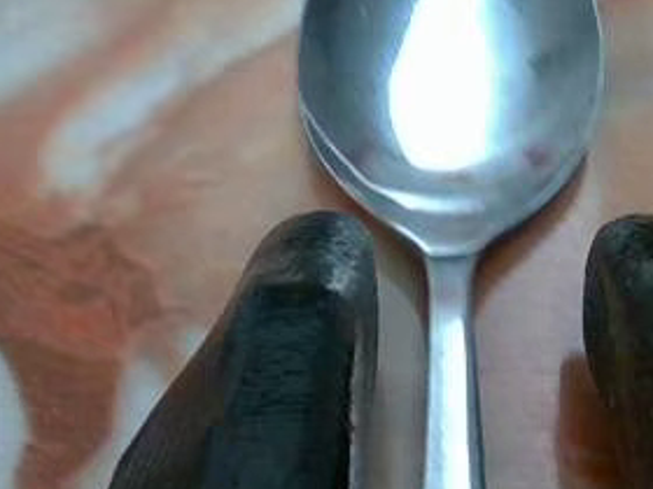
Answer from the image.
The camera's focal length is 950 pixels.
The spoon @ [451, 38] — depth? Roughly is fine.
Answer: About 5 inches.
Tell me which of the point at [465, 275] and the point at [197, 38] is more distant from the lens.
Answer: The farther one is the point at [197, 38].
Quick one: depth of the point at [614, 343]? Roughly is fine.
Answer: Looks like 4 inches.
From the viewpoint of this shot, is the point at [493, 483] under 2.6 inches away? Write 1 for yes and 0 for no.
Answer: 0
If I drew a straight line from the point at [614, 343] to the spoon @ [451, 38], how long would it be? Roughly is fine.
Answer: Close to 2 inches.
Work out how far the point at [367, 234] is from the camera's viewpoint. Roughly is fine.
Answer: Estimated at 5 inches.
The point at [623, 117] is how far from the camera? Roughly is fine.
Answer: Estimated at 5 inches.
